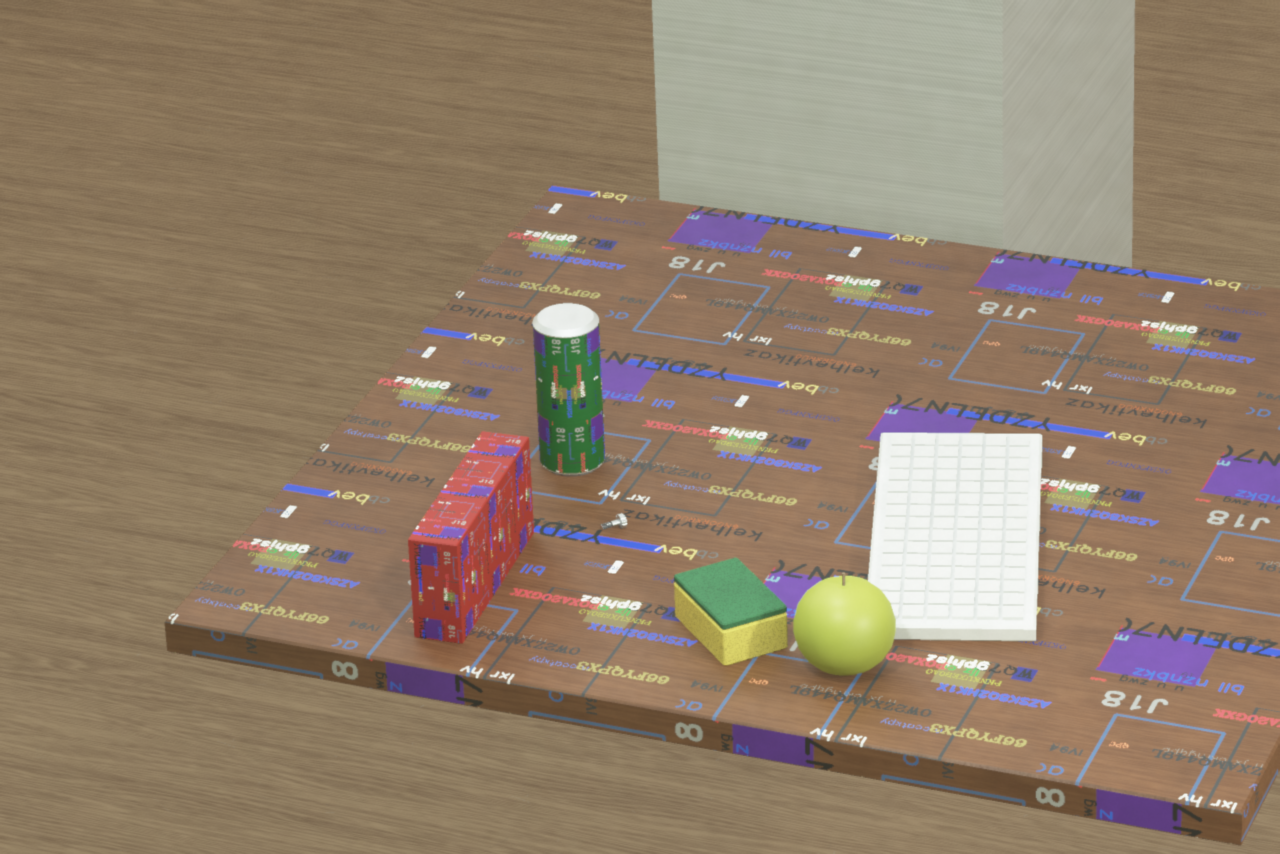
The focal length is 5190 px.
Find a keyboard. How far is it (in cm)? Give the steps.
Location: (958, 534)
Endpoints: (872, 534), (1038, 539)
Size in pixels = √((1038 - 872)² + (539 - 534)²) = 166 px
Actual size ≈ 12.9 cm
Depth = focal length · actual size / size in pixels = 5190 · 12.9 / 166 = 403.3 cm
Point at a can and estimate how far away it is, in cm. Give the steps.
Location: (569, 389)
Endpoints: (565, 304), (572, 476)
Size in pixels = √((572 - 565)² + (476 - 304)²) = 172 px
Actual size ≈ 14.2 cm
Depth = focal length · actual size / size in pixels = 5190 · 14.2 / 172 = 428.5 cm
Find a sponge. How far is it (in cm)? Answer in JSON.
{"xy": [730, 611], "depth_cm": 391.6}
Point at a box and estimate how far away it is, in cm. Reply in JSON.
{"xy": [471, 537], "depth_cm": 395.1}
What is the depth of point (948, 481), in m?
4.122
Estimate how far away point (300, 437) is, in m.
6.183
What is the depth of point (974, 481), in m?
4.120
